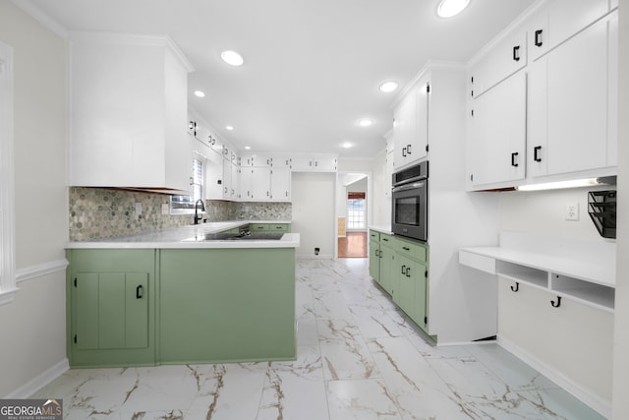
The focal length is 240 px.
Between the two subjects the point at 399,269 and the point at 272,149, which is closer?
the point at 399,269

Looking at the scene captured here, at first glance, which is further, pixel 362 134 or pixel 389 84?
pixel 362 134

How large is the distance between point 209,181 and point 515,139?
3988mm

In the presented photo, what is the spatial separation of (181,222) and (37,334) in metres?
1.80

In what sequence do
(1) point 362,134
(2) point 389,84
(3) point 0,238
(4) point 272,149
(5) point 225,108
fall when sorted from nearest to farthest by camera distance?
(3) point 0,238 → (2) point 389,84 → (5) point 225,108 → (1) point 362,134 → (4) point 272,149

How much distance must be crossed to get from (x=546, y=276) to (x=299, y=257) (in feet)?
15.3

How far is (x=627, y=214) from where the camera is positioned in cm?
84

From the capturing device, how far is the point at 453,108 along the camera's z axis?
6.90ft

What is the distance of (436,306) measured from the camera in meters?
2.08

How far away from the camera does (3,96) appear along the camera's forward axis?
138 centimetres

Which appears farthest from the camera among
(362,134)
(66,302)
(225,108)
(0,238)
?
(362,134)

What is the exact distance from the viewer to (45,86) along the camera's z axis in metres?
1.60

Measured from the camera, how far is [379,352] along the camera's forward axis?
1.97m

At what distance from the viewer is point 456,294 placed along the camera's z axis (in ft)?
6.87

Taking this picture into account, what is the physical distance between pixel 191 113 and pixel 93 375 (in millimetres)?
2717

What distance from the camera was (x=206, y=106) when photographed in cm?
296

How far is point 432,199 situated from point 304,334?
1740 mm

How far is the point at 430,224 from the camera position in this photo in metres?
2.09

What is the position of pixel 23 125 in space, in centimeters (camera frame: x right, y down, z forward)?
(-181, -53, 147)

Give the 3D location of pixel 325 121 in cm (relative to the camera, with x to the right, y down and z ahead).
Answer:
(17, -129, 345)

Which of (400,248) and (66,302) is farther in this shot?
(400,248)

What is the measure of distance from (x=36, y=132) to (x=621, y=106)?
3.03m

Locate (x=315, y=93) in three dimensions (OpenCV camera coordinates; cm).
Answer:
(2, -129, 263)
